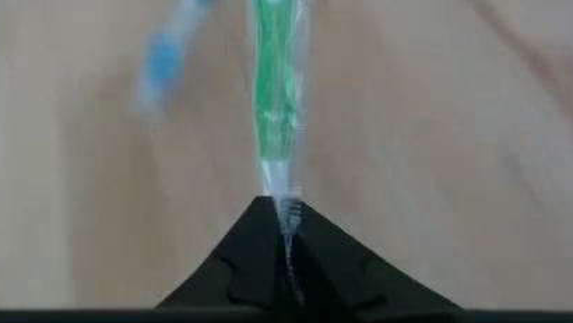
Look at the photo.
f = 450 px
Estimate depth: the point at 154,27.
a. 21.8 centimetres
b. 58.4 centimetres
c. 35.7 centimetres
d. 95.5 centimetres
a
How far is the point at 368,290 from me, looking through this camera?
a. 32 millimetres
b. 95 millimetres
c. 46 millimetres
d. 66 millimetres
d
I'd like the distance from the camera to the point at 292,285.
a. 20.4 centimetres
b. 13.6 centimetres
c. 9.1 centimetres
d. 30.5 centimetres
c
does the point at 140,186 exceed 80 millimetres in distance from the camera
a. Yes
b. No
a
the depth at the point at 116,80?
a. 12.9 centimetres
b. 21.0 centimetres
b
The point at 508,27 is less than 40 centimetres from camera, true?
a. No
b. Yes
b
